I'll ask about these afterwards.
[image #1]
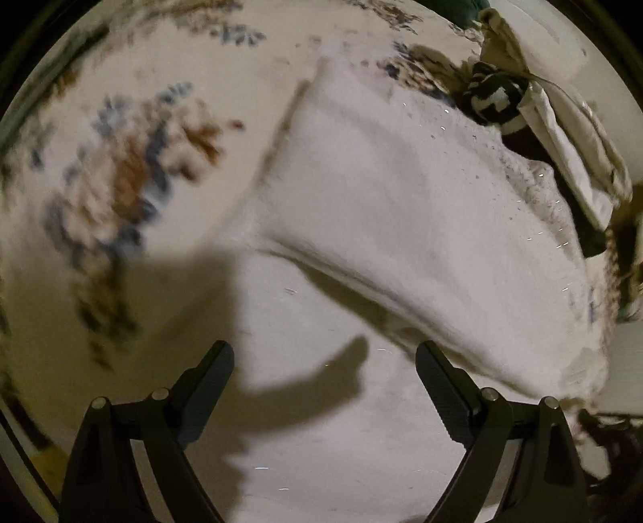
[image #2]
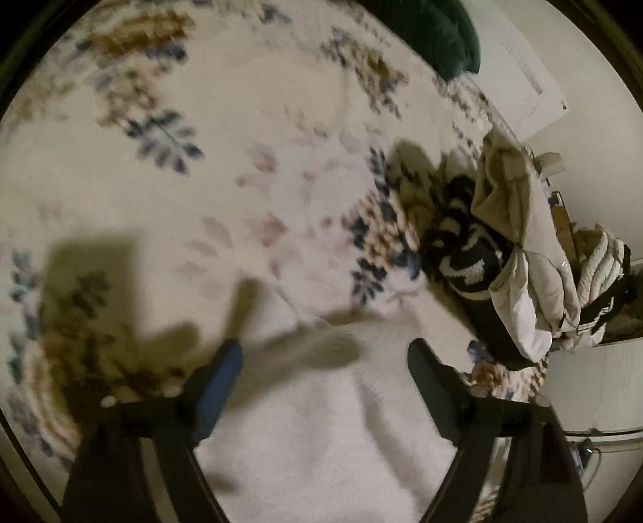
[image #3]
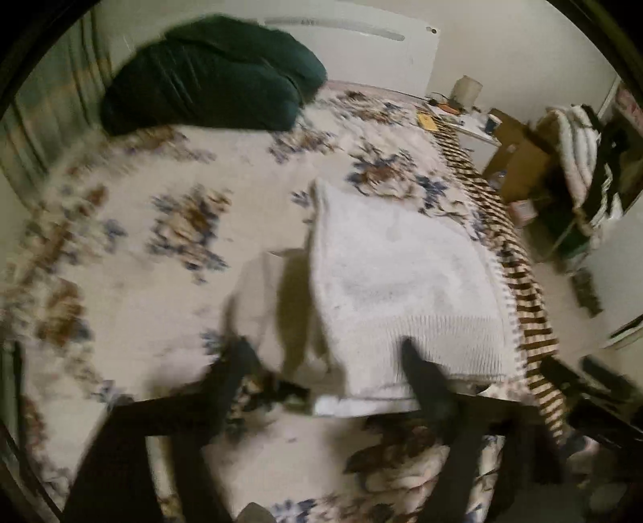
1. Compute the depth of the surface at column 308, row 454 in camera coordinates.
258 mm from the camera.
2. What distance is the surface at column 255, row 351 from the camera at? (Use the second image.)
Depth: 167 mm.
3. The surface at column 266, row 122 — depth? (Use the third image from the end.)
That's 163 mm.
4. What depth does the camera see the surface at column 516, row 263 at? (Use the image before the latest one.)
Its depth is about 196 mm.
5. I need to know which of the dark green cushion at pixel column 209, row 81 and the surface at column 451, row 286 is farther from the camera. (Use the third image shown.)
That would be the dark green cushion at pixel column 209, row 81.
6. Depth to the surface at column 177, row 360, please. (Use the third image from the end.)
Approximately 124 mm.
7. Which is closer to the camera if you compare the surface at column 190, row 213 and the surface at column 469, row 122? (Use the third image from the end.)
The surface at column 190, row 213 is nearer.
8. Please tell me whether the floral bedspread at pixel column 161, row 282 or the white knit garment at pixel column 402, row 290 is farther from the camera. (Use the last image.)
the floral bedspread
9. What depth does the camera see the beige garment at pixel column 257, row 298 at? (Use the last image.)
Close to 294 mm.
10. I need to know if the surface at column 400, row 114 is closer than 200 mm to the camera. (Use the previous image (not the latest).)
nope
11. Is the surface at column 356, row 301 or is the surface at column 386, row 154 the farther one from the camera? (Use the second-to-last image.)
The surface at column 386, row 154 lies farther out.
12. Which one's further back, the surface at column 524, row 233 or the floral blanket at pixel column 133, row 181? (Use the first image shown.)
The surface at column 524, row 233 is further.
